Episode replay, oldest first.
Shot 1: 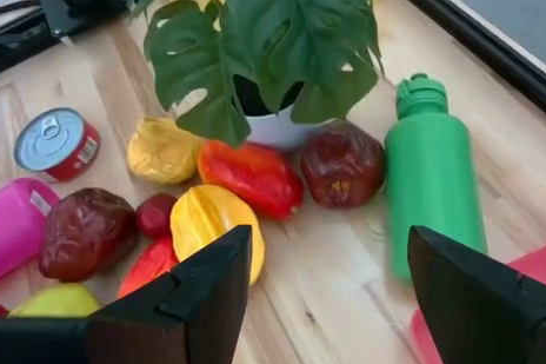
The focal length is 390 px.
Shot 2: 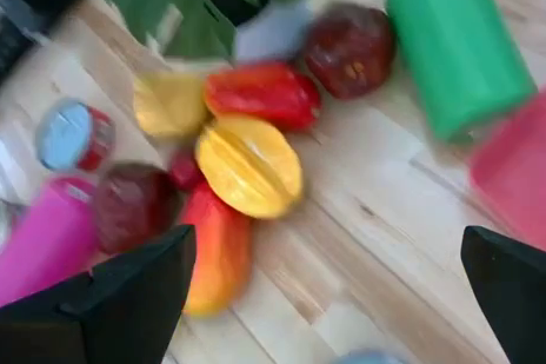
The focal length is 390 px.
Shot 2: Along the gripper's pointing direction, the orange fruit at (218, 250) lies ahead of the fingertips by 17.6 cm.
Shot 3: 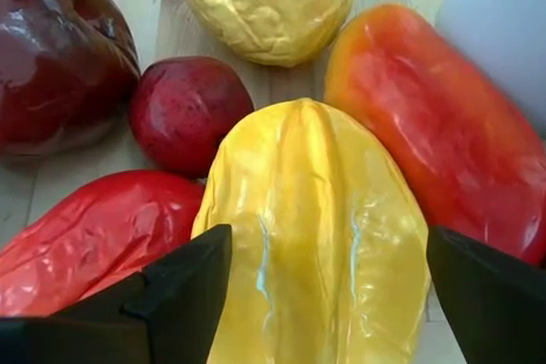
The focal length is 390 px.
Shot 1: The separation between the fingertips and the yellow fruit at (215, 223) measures 22.9 cm.
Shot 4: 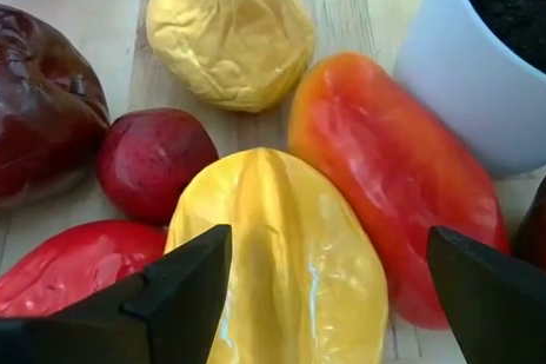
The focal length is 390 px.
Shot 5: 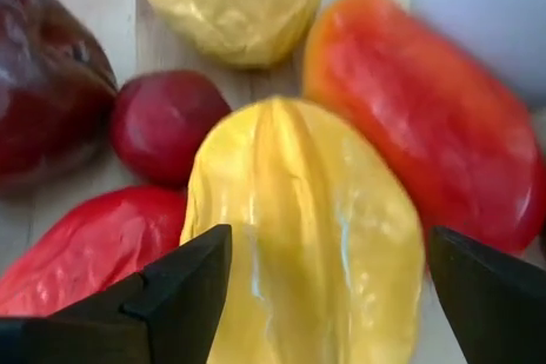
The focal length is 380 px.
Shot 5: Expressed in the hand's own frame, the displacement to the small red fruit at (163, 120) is 5.5 cm to the left, 2.7 cm up and 3.3 cm forward.
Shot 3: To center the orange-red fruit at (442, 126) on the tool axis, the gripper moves 3.9 cm to the right and 2.6 cm up.
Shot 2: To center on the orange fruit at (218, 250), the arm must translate left.
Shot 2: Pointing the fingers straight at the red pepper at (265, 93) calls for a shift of 3.6 cm to the left and 0.5 cm up.
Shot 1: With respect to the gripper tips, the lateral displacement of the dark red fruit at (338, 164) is 2.6 cm to the right.
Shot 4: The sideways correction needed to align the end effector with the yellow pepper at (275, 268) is 1.6 cm to the left.
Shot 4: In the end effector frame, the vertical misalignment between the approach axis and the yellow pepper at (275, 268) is 0.8 cm down.
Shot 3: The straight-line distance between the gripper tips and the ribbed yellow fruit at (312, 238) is 0.7 cm.
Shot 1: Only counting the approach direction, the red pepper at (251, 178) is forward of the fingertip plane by 22.8 cm.
